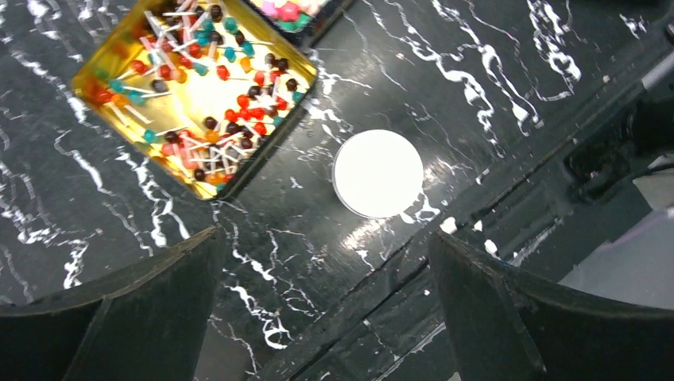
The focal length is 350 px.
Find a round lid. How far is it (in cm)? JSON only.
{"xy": [377, 168], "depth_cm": 31.8}
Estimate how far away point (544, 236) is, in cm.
39.8
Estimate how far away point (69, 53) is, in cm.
36.0
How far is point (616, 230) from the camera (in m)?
0.403
